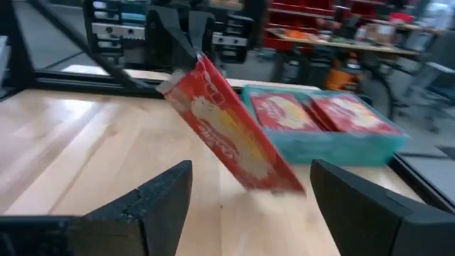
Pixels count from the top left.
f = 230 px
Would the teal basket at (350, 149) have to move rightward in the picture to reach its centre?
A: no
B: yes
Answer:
A: no
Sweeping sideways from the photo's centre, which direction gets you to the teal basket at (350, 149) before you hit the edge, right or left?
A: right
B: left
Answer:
A: right
